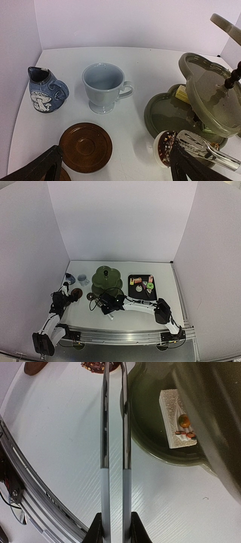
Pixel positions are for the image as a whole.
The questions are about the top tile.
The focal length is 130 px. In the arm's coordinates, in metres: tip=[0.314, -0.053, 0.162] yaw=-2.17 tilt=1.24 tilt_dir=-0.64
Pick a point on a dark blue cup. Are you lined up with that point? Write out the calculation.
Dark blue cup: at (45, 90)
Spot straight below the gripper: (106, 175)
Error right in the picture ≈ -0.145 m
Error up in the picture ≈ 0.145 m
Picture right, in the arm's axes = (cos(yaw), sin(yaw)) = (cos(-2.17), sin(-2.17)) = (-0.564, -0.826)
Picture up, in the arm's axes = (-sin(yaw), cos(yaw)) = (0.826, -0.564)
Move = error right · picture right + error up · picture up = -0.145 · (-0.564, -0.826) + 0.145 · (0.826, -0.564) = (0.202, 0.038) m
Target = tip + move = (0.314, -0.053) + (0.202, 0.038) = (0.516, -0.015) m
Length of the move = √(0.202² + 0.038²) = 0.206 m
Lined up (within 0.02 m)? 0.206 ≥ 0.02, so no
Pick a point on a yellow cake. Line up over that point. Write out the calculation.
Yellow cake: at (181, 94)
Spot straight below the gripper: (106, 175)
Error right in the picture ≈ 0.207 m
Error up in the picture ≈ 0.203 m
Picture right, in the arm's axes = (cos(yaw), sin(yaw)) = (cos(-2.17), sin(-2.17)) = (-0.564, -0.826)
Picture up, in the arm's axes = (-sin(yaw), cos(yaw)) = (0.826, -0.564)
Move = error right · picture right + error up · picture up = 0.207 · (-0.564, -0.826) + 0.203 · (0.826, -0.564) = (0.051, -0.285) m
Target = tip + move = (0.314, -0.053) + (0.051, -0.285) = (0.365, -0.338) m
Length of the move = √(0.051² + (-0.285)²) = 0.290 m
Lined up to begin with (within 0.02 m)? 0.290 ≥ 0.02, so no
